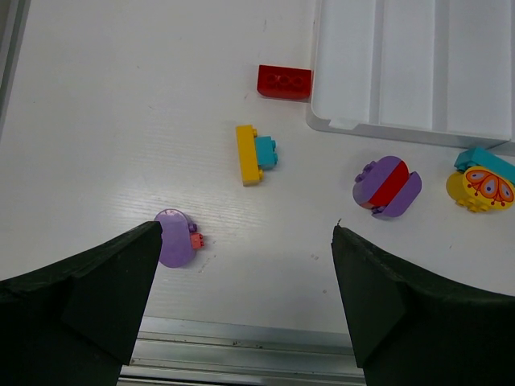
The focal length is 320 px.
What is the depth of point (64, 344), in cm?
7.8
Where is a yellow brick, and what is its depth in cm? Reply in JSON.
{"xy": [245, 133], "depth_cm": 35.4}
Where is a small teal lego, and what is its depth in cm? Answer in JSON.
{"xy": [265, 145], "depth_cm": 35.3}
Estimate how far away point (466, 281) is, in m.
0.369
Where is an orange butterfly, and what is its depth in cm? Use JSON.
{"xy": [487, 184], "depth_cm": 35.4}
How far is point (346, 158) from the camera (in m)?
0.386
